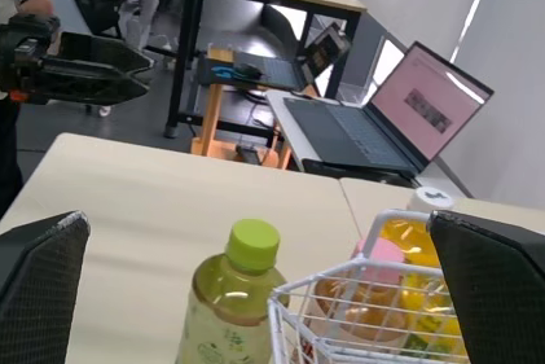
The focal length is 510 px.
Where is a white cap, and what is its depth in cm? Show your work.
Position in the image: (426, 200)
Edges: (412, 197), (453, 203)
Apparent span = √((453 − 412)² + (203 − 197)²) = 41 px
True span ≈ 2.8 cm
Distance = focal length × true span ÷ apparent span = 510 × 2.8 ÷ 41 = 34.8 cm
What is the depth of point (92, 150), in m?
0.663
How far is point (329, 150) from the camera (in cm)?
107.9
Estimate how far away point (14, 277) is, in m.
0.069
